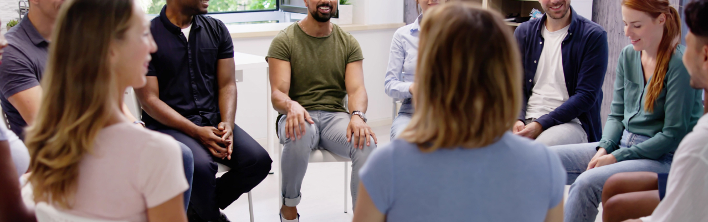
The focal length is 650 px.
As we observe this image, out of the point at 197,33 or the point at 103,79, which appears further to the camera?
the point at 197,33

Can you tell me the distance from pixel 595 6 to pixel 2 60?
3015 millimetres

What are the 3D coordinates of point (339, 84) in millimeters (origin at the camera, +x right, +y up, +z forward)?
(-66, 119, 2932)

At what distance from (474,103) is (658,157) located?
1393 mm

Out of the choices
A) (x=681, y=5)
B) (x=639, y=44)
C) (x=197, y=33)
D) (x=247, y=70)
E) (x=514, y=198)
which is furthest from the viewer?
(x=247, y=70)

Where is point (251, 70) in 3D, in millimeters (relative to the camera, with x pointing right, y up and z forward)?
(-653, 259, 4140)

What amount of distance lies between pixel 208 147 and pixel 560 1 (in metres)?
1.55

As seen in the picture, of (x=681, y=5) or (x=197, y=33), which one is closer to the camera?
(x=197, y=33)

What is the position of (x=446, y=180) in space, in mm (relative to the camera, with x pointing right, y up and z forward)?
(157, -117, 1104)

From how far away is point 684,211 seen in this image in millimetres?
1334

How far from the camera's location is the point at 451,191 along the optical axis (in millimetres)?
1104

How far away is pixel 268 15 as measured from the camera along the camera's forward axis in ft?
16.8

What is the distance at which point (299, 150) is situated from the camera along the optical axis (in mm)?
2686

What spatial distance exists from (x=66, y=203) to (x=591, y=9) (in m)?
3.20

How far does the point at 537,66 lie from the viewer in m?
2.77

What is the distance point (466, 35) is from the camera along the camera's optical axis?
108cm

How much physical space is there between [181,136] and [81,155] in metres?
1.37

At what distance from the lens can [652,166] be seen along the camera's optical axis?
7.10ft

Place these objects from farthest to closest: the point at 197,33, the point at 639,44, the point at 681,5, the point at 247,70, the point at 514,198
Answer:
1. the point at 247,70
2. the point at 681,5
3. the point at 197,33
4. the point at 639,44
5. the point at 514,198

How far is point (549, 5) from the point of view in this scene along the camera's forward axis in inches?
106

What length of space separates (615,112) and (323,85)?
1.22 metres

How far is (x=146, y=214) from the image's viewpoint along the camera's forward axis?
1.24 metres

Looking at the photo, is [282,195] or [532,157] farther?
[282,195]
